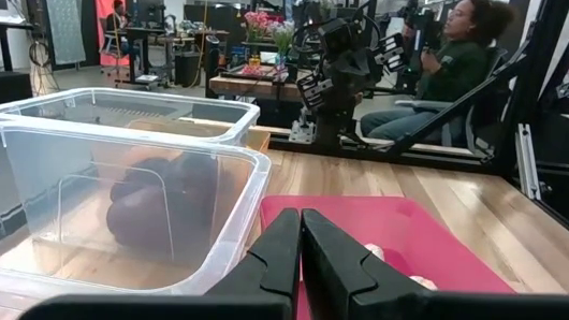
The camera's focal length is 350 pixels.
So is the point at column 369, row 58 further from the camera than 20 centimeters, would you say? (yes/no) yes
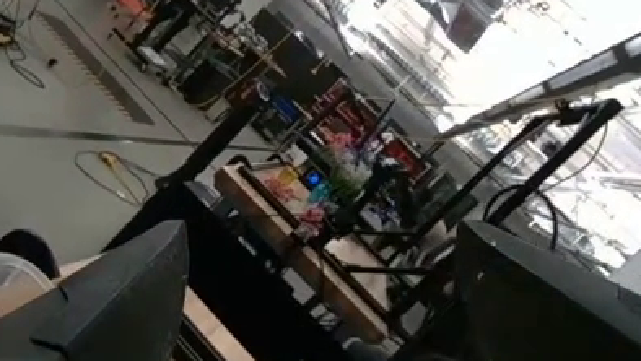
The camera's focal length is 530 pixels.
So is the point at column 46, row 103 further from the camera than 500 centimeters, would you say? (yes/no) no
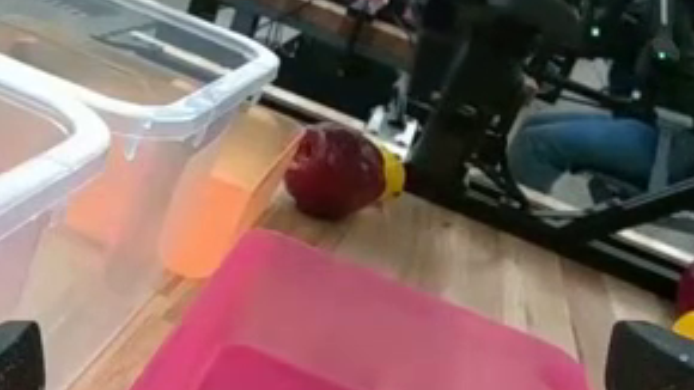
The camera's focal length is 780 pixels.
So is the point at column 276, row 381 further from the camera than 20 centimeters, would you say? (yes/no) yes
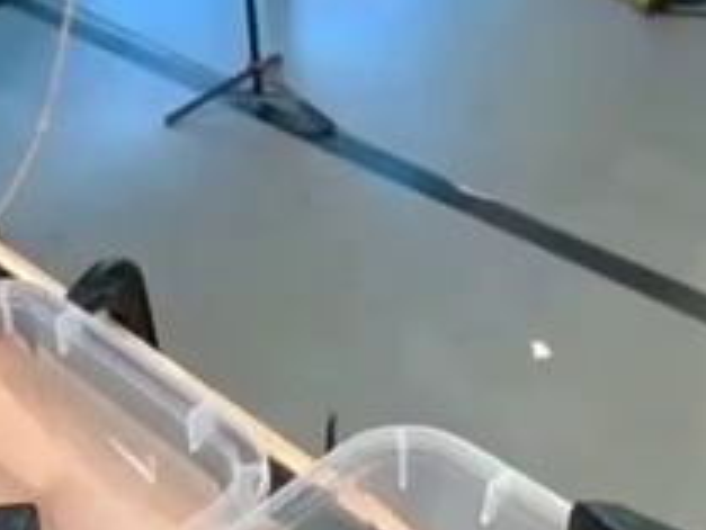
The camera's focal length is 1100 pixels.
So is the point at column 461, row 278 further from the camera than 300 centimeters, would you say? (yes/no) no
